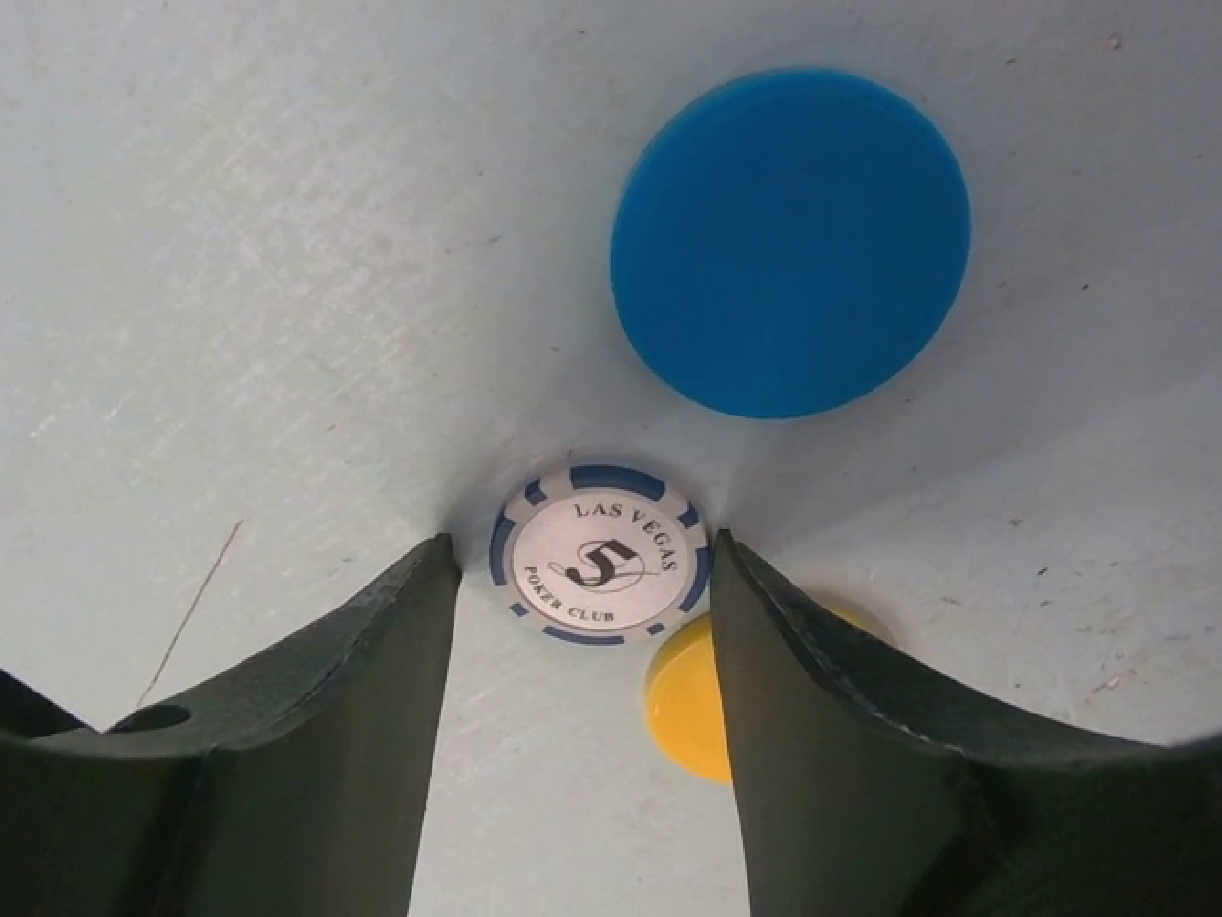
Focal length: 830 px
Is the blue disc at (793, 218)'s width under 10 centimetres? Reply YES or NO.
YES.

How far is the yellow disc at (680, 686) to the blue disc at (793, 218) (cm)?
9.3 centimetres.

whats closer to the camera the yellow disc at (680, 686) or the blue disc at (793, 218)
The blue disc.

